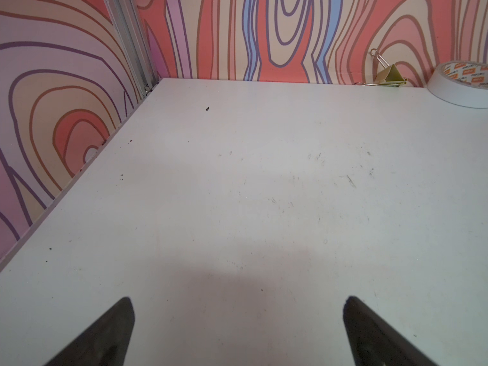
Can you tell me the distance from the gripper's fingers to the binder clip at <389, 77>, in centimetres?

42.0

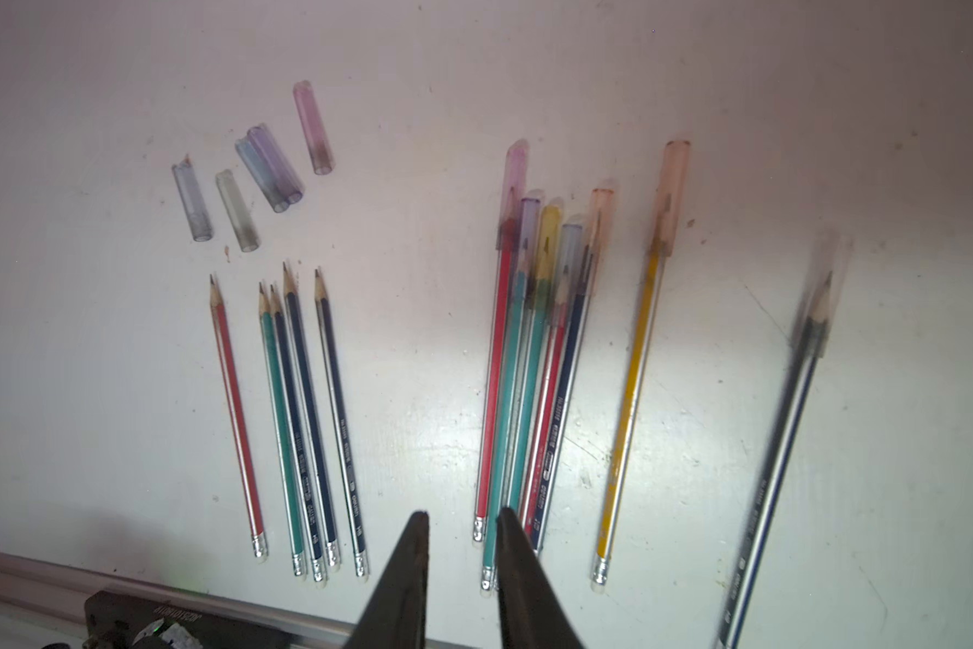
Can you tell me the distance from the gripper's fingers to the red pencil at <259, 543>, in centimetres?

23.9

